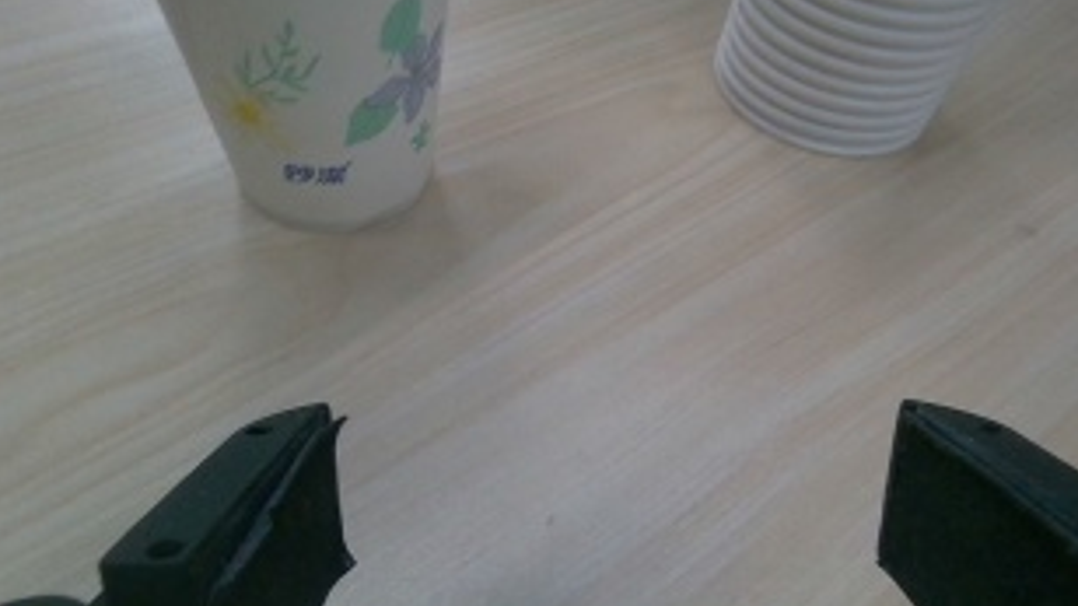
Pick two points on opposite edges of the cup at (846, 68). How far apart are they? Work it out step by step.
True size ≈ 7.1 cm
Endpoints: (715, 68), (960, 68)
Apparent size = 960 − 715 = 245 px
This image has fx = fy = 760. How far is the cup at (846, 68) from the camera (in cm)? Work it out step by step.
Distance = focal length × true size ÷ apparent size = 760 × 7.1 ÷ 245 = 22.0 cm
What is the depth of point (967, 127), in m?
0.251
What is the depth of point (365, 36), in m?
0.153
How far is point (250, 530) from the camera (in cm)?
7.4
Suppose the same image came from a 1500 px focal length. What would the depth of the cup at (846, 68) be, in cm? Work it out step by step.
Distance = focal length × true size ÷ apparent size = 1500 × 7.1 ÷ 245 = 43.5 cm
